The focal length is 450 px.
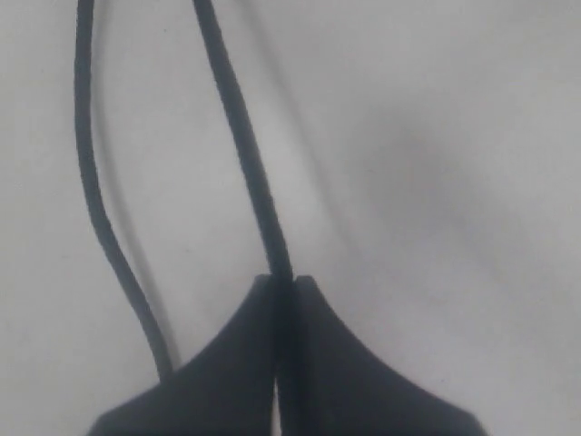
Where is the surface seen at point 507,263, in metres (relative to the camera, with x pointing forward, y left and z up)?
(0.192, -0.093, -0.028)

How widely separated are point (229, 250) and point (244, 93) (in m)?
0.07

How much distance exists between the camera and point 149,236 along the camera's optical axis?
22.3 centimetres

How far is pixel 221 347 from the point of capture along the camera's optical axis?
0.258 feet

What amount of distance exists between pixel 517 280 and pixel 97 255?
19.8cm

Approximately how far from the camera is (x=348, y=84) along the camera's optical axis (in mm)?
204

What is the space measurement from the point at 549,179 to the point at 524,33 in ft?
0.20

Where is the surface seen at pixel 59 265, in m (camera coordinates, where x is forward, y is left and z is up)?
(0.233, 0.119, -0.035)

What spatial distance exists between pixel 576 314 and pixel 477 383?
5.0cm

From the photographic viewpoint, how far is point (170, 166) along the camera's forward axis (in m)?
0.22

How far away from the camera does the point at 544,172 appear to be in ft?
0.62

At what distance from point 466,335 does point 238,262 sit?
0.350ft

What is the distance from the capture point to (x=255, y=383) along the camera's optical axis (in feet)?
0.21

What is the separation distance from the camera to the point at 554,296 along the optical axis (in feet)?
0.62

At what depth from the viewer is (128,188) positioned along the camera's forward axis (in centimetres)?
22.5

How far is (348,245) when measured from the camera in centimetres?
20.4

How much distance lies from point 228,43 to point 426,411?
0.19 meters

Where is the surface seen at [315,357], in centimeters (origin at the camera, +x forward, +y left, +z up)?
(7.6, -0.5, -2.7)
